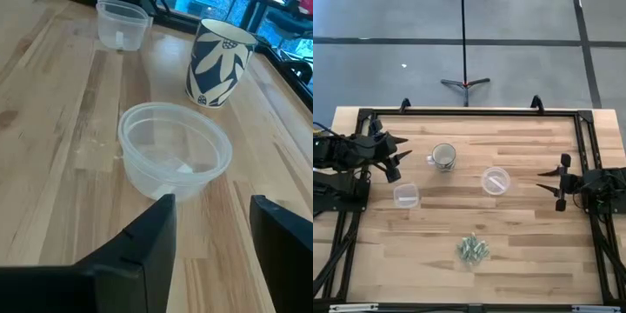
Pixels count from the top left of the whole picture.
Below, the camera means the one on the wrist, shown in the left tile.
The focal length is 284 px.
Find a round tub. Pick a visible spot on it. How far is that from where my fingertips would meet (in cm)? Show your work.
Where the fingertips would meet: pixel (215, 205), depth ≈ 10.9 cm
Round tub: pixel (174, 158), depth ≈ 31.7 cm
Ahead = object depth - fingertip depth = 31.7 - 10.9 = 20.8 cm
Right of the fingertips ≈ -2.6 cm
Down from the fingertips ≈ -1.8 cm
Straight-line distance = √(ahead² + right² + down²) = √(20.8² + (-2.6)² + (-1.8)²) = 21.0 cm
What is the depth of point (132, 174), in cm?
26.8
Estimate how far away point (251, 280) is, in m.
0.23
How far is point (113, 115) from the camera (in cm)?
33.9
